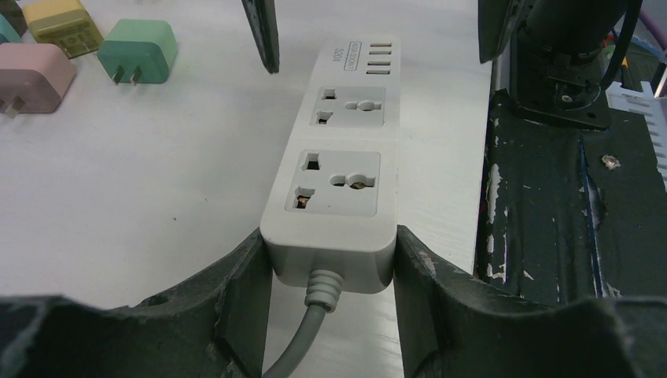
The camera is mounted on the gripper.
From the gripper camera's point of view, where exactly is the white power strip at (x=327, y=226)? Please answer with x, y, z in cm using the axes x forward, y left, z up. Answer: [11.8, 0.4, -1.3]
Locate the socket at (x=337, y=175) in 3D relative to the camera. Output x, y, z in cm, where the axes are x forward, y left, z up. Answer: [13.4, 0.1, 0.6]
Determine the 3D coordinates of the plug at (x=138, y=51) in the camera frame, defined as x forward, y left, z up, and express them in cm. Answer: [24.0, 14.3, 9.9]
